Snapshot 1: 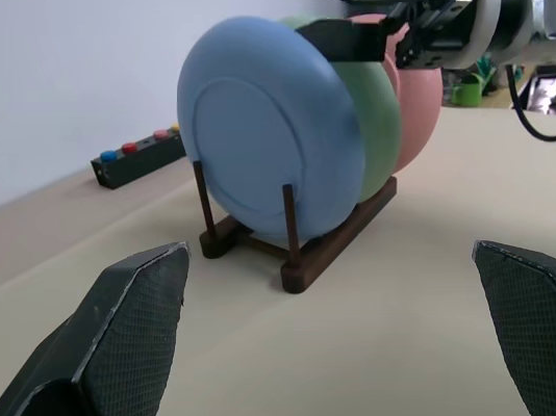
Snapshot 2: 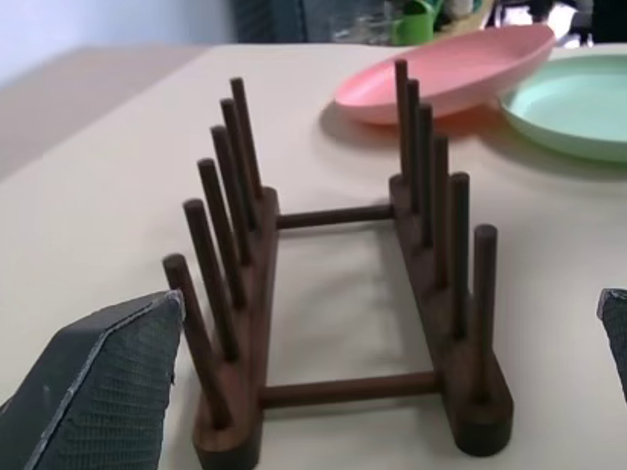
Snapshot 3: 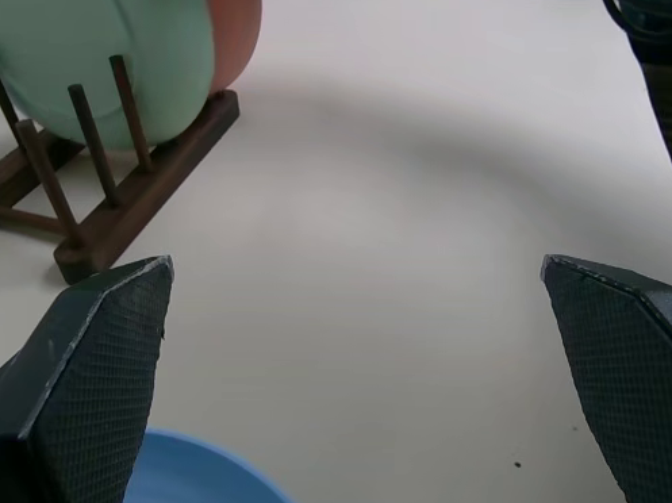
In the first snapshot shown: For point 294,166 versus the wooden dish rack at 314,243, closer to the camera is point 294,166.
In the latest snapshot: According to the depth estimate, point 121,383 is 8 cm from the camera.
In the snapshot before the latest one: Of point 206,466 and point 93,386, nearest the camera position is point 93,386.
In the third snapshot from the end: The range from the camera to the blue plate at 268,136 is 31 cm.
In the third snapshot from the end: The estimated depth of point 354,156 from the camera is 30 cm.
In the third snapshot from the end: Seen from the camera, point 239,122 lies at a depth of 32 cm.
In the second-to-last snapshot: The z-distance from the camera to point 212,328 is 30 cm.
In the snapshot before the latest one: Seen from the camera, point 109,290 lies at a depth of 35 cm.
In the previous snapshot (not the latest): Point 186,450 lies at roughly 25 cm from the camera.
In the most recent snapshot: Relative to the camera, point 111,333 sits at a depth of 7 cm.
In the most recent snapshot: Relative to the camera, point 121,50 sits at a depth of 29 cm.
